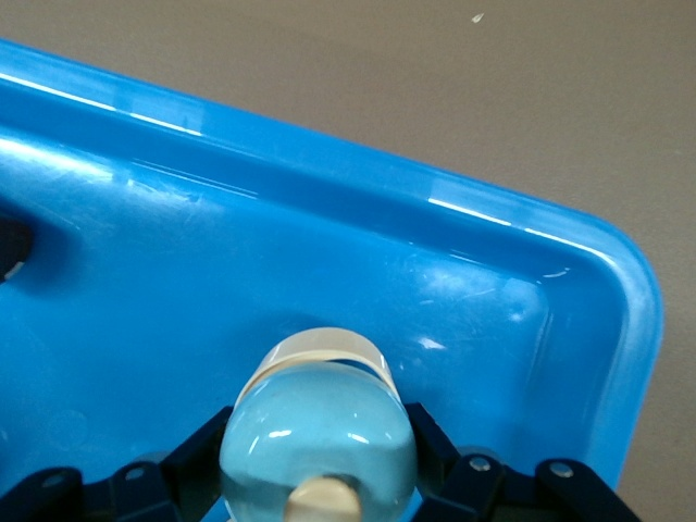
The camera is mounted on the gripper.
In terms of distance from the camera, does the pale blue bell at pixel <318, 430> exceed the surface at <642, 151>?
Options: No | Yes
No
In terms of distance from the camera, does the surface at <81, 482> exceed the surface at <474, 85>?
Options: No | Yes
No
In terms of distance from the camera, does the surface at <201, 29> exceed the surface at <183, 485>?
Options: No | Yes
Yes
